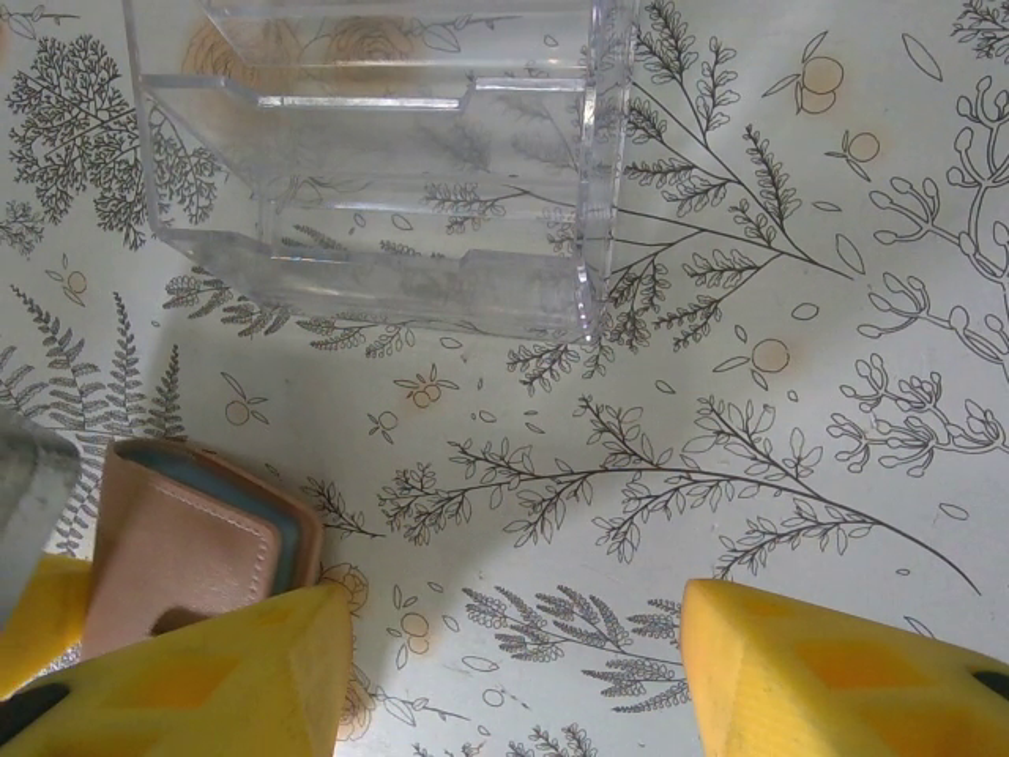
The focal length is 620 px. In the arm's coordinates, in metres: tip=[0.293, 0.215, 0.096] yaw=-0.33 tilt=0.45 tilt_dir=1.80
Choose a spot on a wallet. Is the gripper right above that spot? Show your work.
Wallet: at (197, 540)
Going straight down, the gripper lands at: (585, 486)
Error right in the picture ≈ -0.106 m
Error up in the picture ≈ -0.013 m
Picture right, in the arm's axes = (cos(yaw), sin(yaw)) = (cos(-0.33), sin(-0.33)) = (0.946, -0.324)
Picture up, in the arm's axes = (-sin(yaw), cos(yaw)) = (0.324, 0.946)
Move = error right * picture right + error up * picture up = -0.106 * (0.946, -0.324) + (-0.013) * (0.324, 0.946) = (-0.104, 0.022) m
New position = tip + move = (0.293, 0.215) + (-0.104, 0.022) = (0.189, 0.237) m
Distance to move = sqrt((-0.104)^2 + 0.022^2) = 0.106 m
Lined up (within 0.02 m)? 0.106 >= 0.02, so no
